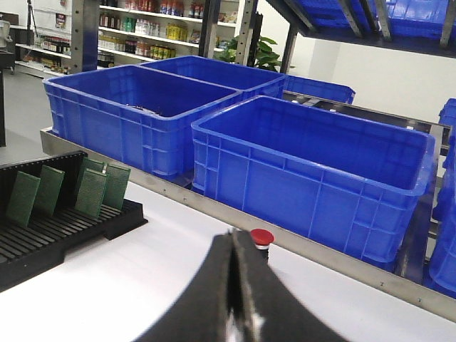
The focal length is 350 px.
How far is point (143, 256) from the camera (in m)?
0.572
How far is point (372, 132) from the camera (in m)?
0.817
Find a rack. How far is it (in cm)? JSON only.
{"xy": [43, 246], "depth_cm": 50.1}
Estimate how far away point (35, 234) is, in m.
0.528
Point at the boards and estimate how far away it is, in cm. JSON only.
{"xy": [93, 191], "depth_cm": 60.4}
